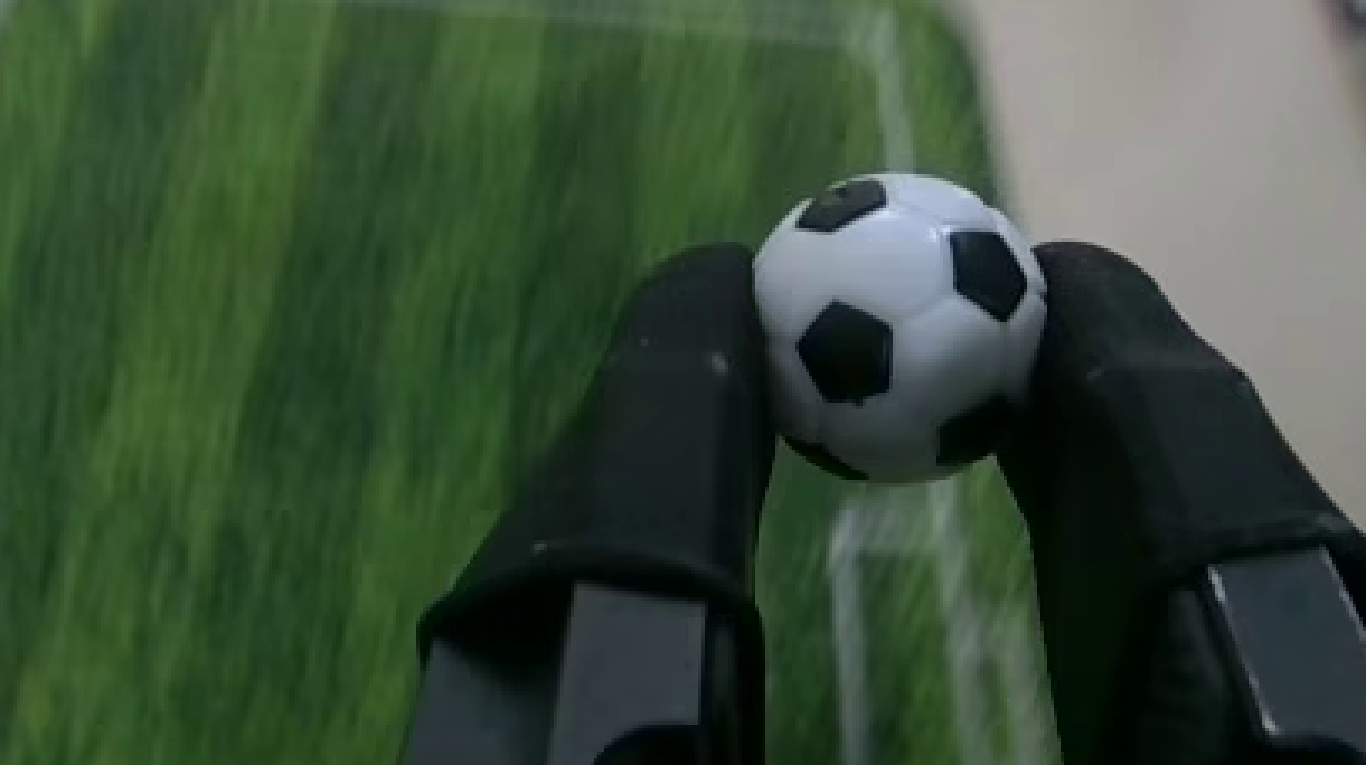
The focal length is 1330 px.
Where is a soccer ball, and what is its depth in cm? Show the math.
Location: (894, 323)
Edge pixels: (899, 176), (899, 481)
Size in pixels = 481 - 176 = 305 px
Actual size ≈ 2.1 cm
Depth = focal length · actual size / size in pixels = 1330 · 2.1 / 305 = 9.2 cm
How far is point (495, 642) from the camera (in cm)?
6.2
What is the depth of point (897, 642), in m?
0.119
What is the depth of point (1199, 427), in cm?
7.0
